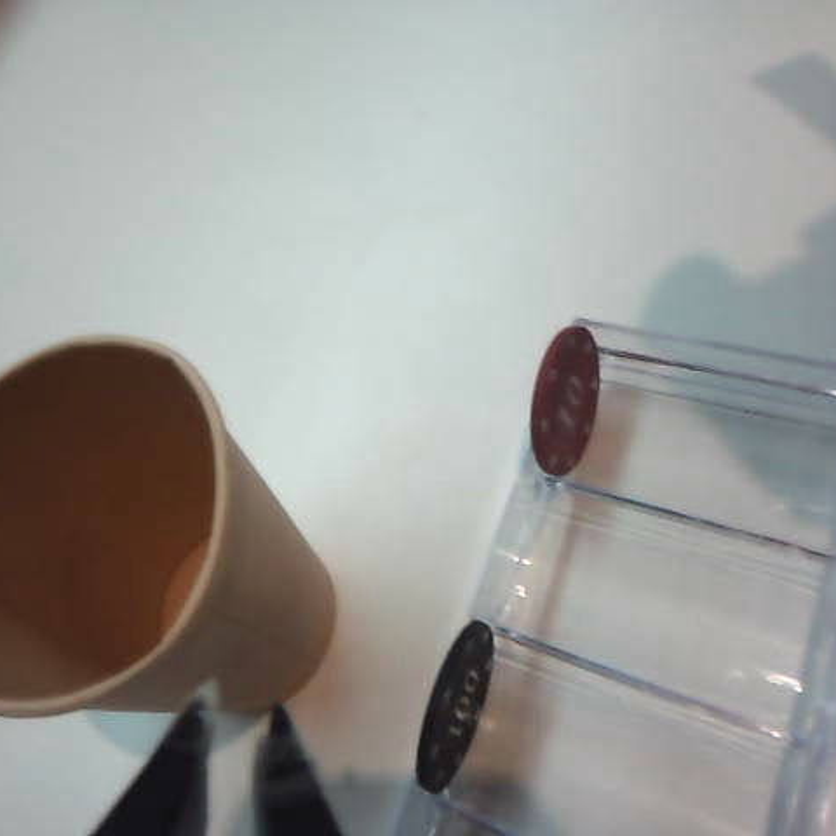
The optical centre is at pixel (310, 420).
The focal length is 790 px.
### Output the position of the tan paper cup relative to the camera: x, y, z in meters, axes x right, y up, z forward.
[-0.056, -0.036, 0.210]

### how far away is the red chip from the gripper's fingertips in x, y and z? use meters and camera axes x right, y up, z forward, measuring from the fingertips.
[0.072, 0.044, 0.102]

